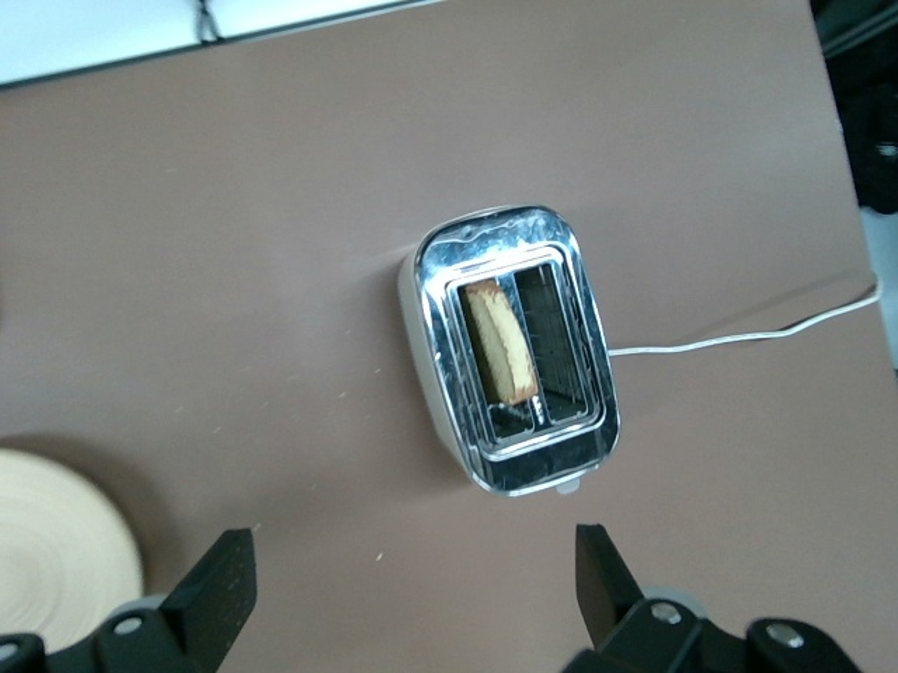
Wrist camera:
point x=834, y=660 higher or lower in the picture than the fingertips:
lower
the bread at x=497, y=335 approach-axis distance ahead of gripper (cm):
27
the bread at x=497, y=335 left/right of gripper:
right
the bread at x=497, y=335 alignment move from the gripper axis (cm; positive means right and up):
5, 3
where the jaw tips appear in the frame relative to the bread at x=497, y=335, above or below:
below
